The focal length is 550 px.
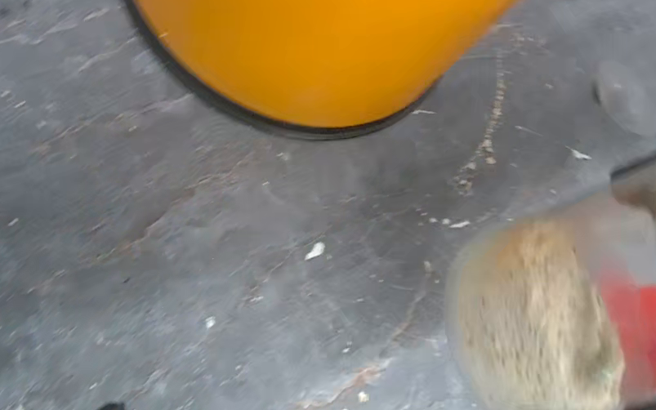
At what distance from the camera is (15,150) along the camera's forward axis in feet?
0.936

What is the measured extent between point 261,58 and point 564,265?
162 mm

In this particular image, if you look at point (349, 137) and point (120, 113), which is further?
point (349, 137)

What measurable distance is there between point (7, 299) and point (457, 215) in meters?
0.243

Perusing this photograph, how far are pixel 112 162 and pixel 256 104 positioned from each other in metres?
0.078

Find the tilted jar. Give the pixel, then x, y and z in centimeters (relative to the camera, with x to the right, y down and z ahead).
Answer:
(542, 339), at (7.8, 4.4, 20.0)

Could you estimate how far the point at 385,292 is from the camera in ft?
1.077

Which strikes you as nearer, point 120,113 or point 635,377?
point 635,377

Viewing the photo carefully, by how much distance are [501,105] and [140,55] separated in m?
0.243

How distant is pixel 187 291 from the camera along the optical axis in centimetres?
29.6

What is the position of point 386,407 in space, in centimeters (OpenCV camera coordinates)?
(3.3, 9.9, 31.4)

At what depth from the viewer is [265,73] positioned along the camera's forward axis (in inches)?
10.88

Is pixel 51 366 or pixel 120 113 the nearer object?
pixel 51 366

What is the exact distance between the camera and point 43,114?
0.959 ft

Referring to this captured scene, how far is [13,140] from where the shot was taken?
286 mm

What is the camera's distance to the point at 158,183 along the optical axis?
0.303 m

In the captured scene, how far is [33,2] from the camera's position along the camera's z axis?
30.2 centimetres

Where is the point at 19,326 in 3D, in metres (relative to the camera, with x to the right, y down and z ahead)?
(-0.135, 0.047, 0.272)
